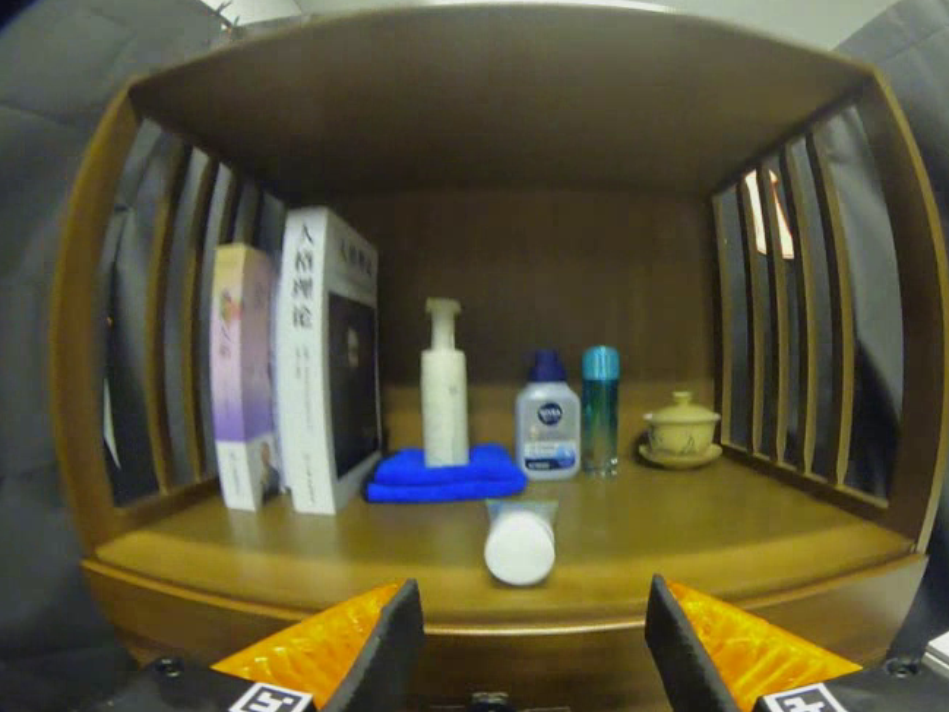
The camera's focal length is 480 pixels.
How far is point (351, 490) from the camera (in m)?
0.370
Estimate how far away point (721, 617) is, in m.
0.114
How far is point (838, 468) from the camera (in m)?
0.325
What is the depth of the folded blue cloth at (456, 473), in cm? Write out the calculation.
Physical size ≈ 12.3 cm
Endpoints: (371, 478), (520, 470)
Size in pixels = √((520 − 371)² + (478 − 470)²) = 149 px
Depth = focal length × physical size ÷ size in pixels = 480 × 12.3 ÷ 149 = 39.6 cm
